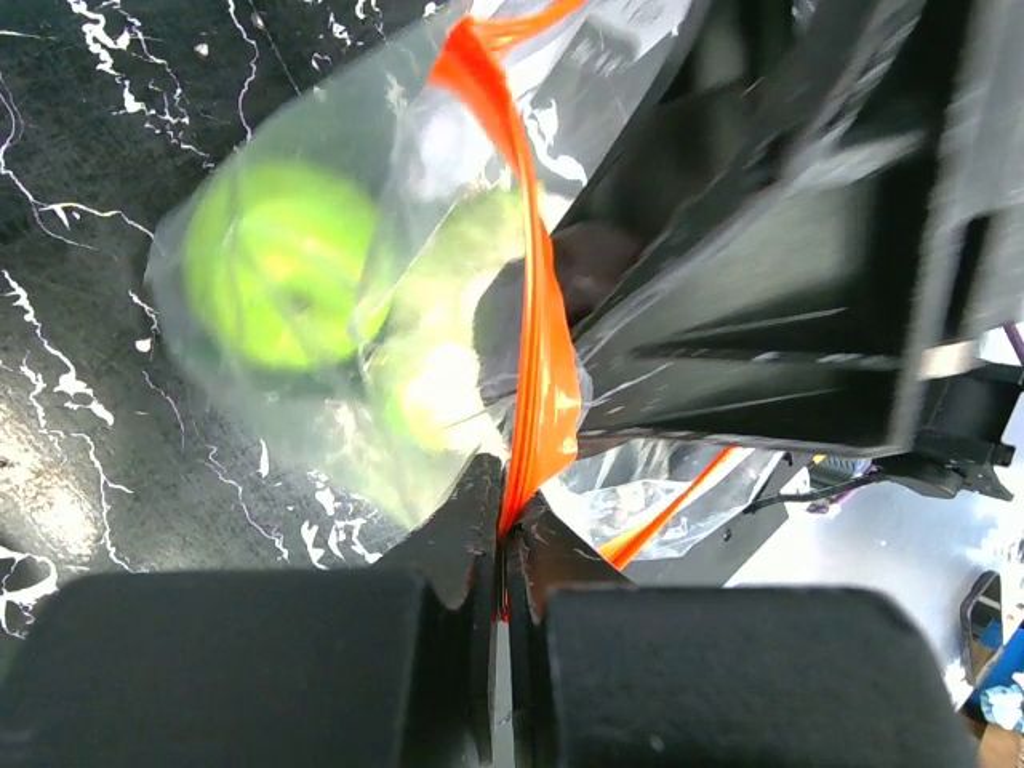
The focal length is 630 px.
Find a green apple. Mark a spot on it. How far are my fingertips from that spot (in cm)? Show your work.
Where the fingertips would meet: at (506, 471), depth ≈ 14.9 cm
Green apple: at (279, 232), depth ≈ 27.8 cm
Ahead = object depth - fingertip depth = 27.8 - 14.9 = 12.9 cm
Right of the fingertips ≈ -10.4 cm
Down from the fingertips ≈ -9.0 cm
Straight-line distance = √(ahead² + right² + down²) = √(12.9² + (-10.4)² + (-9.0)²) = 18.9 cm
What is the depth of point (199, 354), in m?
0.276
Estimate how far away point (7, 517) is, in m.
0.250
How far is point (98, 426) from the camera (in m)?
0.261
